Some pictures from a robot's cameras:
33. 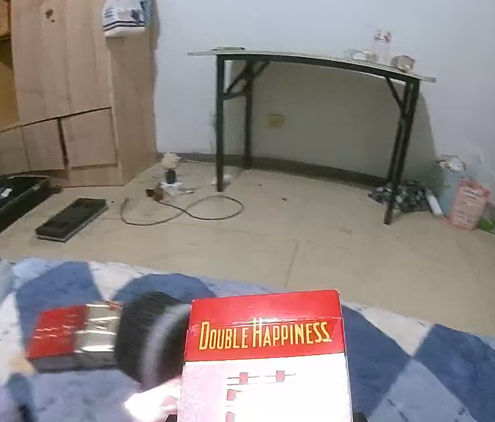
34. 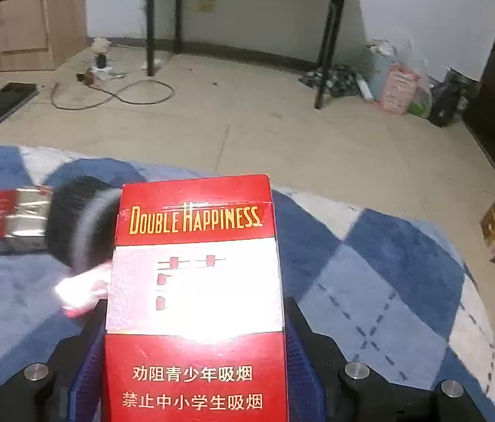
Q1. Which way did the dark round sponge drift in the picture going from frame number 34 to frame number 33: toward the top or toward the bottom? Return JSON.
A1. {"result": "toward the bottom"}

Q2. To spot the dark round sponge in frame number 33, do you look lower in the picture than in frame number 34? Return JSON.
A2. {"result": "yes"}

